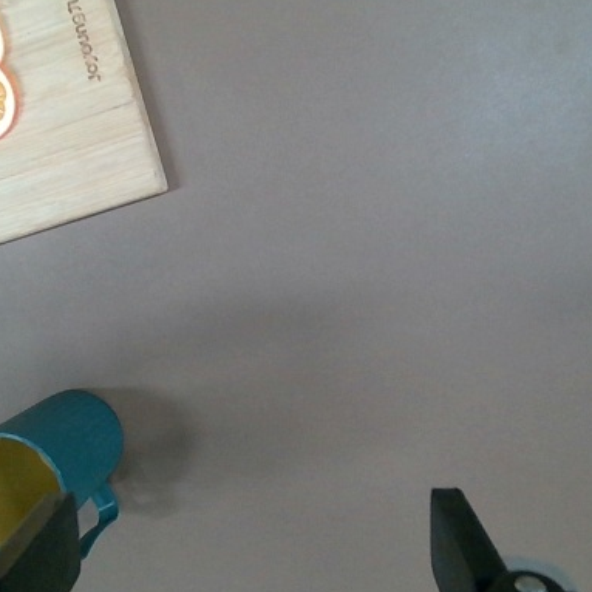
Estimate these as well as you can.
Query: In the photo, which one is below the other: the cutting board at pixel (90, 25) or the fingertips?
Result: The fingertips.
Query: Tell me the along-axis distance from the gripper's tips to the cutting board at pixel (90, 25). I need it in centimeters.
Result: 26.8 centimeters.
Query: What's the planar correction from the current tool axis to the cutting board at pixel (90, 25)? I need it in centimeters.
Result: Left 12.6 centimeters; up 20.5 centimeters.
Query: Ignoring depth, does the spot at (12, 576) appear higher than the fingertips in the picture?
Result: No.
